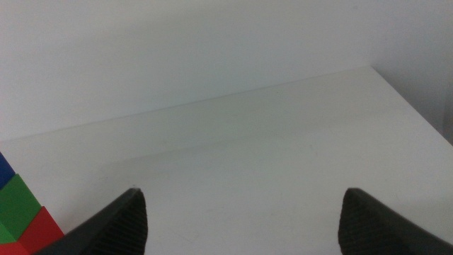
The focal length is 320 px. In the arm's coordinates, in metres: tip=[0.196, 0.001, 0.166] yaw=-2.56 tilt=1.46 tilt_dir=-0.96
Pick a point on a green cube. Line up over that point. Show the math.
Green cube: at (19, 205)
Where the gripper would land: below the image
Gap right in the image ≈ -0.249 m
Gap up in the image ≈ 0.167 m
Image right, in the arm's axes = (cos(yaw), sin(yaw)) = (cos(-2.56), sin(-2.56)) = (-0.836, -0.549)
Image up, in the arm's axes = (-sin(yaw), cos(yaw)) = (0.549, -0.836)
Move = gap right · image right + gap up · image up = -0.249 · (-0.836, -0.549) + 0.167 · (0.549, -0.836) = (0.300, -0.003) m
Target = tip + move = (0.196, 0.001) + (0.300, -0.003) = (0.496, -0.002) m
Distance to move = √(0.300² + (-0.003)²) = 0.300 m
Lined up already (within 0.02 m)? 0.300 ≥ 0.02, so no
